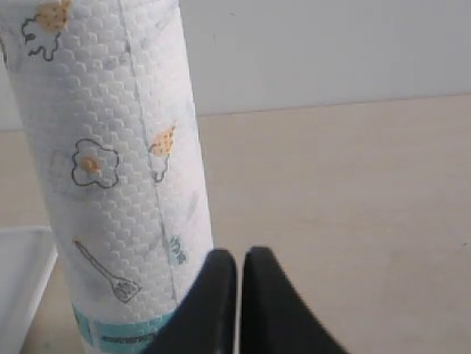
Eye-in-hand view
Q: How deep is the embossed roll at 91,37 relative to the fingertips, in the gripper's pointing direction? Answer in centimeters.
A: 12.1 cm
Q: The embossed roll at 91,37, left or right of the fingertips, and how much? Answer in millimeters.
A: 58 mm to the left
